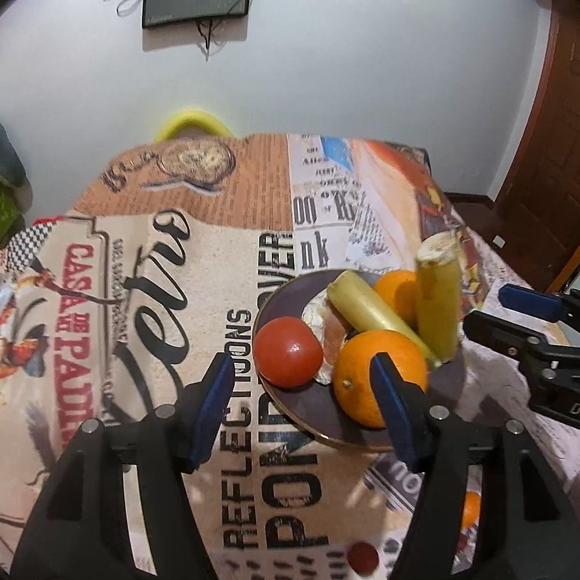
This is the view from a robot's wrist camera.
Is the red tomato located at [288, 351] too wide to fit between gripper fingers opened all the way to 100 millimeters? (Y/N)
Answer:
N
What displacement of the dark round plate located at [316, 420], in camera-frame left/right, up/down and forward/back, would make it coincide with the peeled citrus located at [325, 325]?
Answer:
9 millimeters right, 58 millimeters up, 56 millimeters forward
